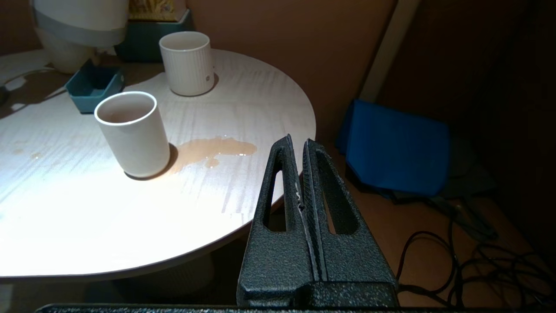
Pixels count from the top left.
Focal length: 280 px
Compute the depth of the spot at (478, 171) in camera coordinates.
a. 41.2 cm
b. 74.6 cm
b. 74.6 cm
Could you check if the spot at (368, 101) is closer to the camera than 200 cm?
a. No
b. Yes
b. Yes
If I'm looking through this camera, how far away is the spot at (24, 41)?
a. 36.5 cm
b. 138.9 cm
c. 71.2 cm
c. 71.2 cm
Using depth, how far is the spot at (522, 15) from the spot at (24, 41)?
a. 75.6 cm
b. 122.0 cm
b. 122.0 cm
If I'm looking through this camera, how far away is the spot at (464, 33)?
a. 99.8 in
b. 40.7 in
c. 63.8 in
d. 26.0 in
d. 26.0 in
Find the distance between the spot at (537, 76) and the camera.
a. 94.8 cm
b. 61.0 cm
b. 61.0 cm
